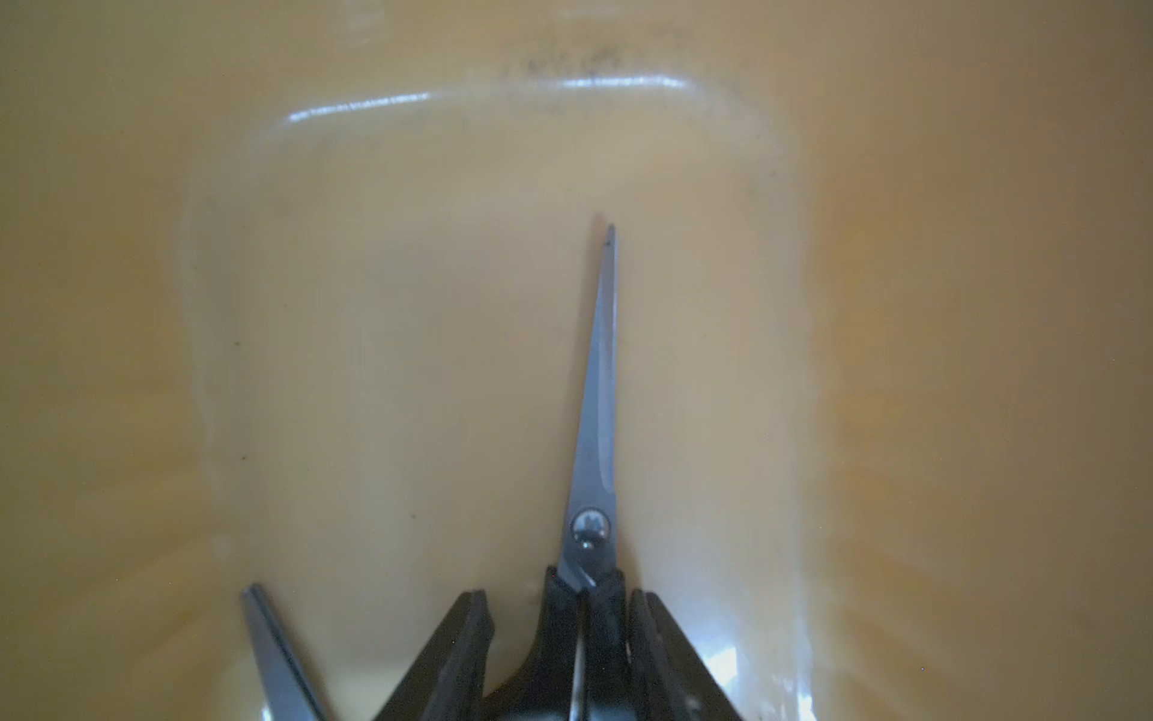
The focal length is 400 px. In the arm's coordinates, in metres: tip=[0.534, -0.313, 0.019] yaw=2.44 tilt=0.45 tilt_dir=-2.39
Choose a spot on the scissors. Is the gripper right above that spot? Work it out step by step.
Scissors: pixel (614, 664)
Where the gripper would land: (566, 597)
Offset right in the image ≈ 0.010 m
Offset up in the image ≈ -0.010 m
Image right, in the arm's axes = (cos(yaw), sin(yaw)) = (cos(2.44), sin(2.44)) = (-0.764, 0.645)
Image up, in the arm's axes = (-sin(yaw), cos(yaw)) = (-0.645, -0.764)
Move = offset right × image right + offset up × image up = 0.010 × (-0.764, 0.645) + (-0.010) × (-0.645, -0.764) = (-0.001, 0.014) m
Target = tip + move = (0.534, -0.313) + (-0.001, 0.014) = (0.533, -0.299) m
Distance to move = √((-0.001)² + 0.014²) = 0.014 m
Lined up (within 0.02 m)? 0.014 < 0.02, so yes
